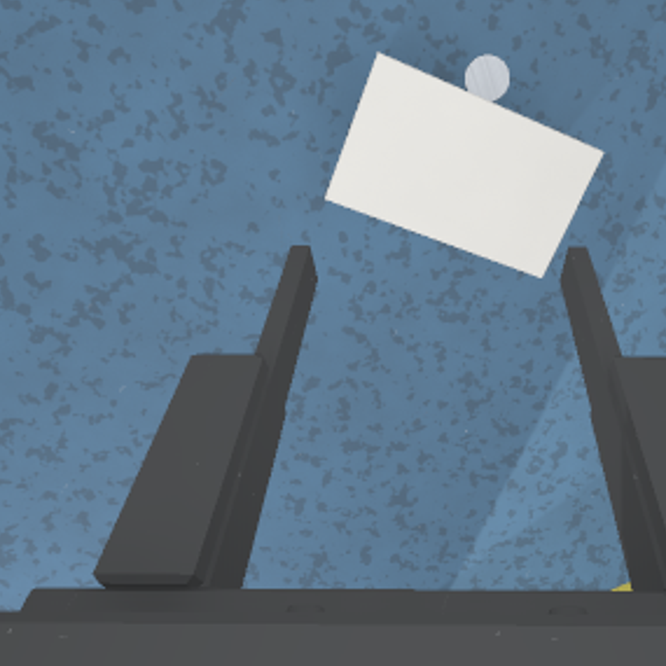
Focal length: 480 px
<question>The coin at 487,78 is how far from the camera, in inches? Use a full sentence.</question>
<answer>From the lens, the coin at 487,78 is about 8.8 in away.</answer>
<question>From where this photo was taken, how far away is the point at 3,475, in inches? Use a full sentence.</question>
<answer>The distance between the lens and the point at 3,475 is 15.0 in.</answer>
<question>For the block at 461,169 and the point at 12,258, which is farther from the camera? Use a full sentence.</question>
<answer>Between the block at 461,169 and the point at 12,258, the one lying at greater depth is the point at 12,258.</answer>
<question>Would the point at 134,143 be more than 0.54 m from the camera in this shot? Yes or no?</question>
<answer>No.</answer>
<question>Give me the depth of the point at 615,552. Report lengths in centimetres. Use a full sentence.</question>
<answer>The estimated depth of the point at 615,552 from the camera is 38.4 cm.</answer>
